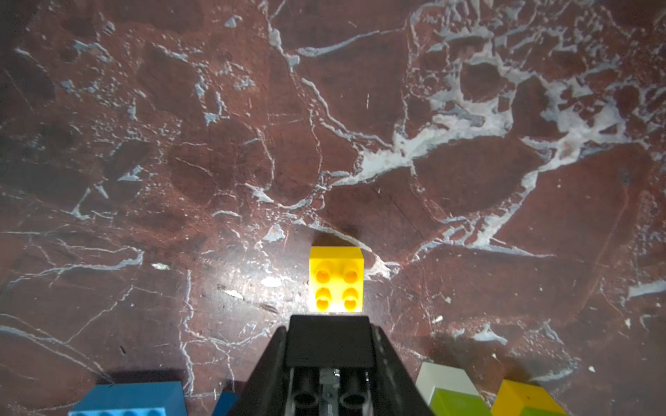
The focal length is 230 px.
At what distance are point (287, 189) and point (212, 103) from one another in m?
0.063

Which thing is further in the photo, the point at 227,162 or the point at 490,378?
the point at 490,378

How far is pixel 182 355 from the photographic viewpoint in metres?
0.168

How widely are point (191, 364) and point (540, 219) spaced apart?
0.845 feet

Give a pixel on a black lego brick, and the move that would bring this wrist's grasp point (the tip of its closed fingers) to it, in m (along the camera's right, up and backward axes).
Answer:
(330, 345), offset (0.000, 0.005, 0.014)

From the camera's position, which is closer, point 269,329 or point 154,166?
point 154,166

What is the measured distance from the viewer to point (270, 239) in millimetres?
152

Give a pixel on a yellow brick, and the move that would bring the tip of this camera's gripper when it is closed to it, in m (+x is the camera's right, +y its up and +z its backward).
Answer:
[336, 279], offset (0.004, 0.009, -0.043)

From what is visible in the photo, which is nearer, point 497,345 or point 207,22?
point 207,22

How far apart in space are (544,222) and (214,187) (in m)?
0.213

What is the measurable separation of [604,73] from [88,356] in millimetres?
376

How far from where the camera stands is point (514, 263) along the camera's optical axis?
0.513 feet

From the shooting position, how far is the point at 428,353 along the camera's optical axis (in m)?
0.169

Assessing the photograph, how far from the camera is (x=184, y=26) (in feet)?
0.423

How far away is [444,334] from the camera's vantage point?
0.166m

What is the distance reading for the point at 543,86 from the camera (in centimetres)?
13.6

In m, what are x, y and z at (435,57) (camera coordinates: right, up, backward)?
(0.061, 0.078, -0.133)

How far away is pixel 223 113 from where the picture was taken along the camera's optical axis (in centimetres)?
13.8

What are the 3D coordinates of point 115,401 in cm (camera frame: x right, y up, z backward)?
(-14.5, -12.5, -15.9)
